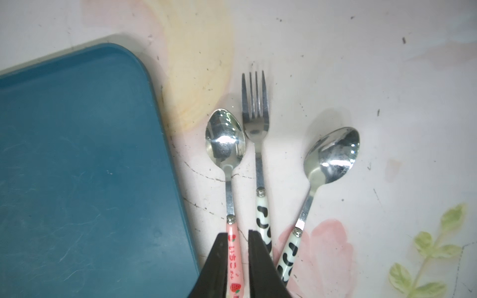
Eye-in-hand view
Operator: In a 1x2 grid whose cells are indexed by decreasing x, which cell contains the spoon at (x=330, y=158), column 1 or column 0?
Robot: column 0
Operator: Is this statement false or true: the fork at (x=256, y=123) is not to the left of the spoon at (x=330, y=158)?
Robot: false
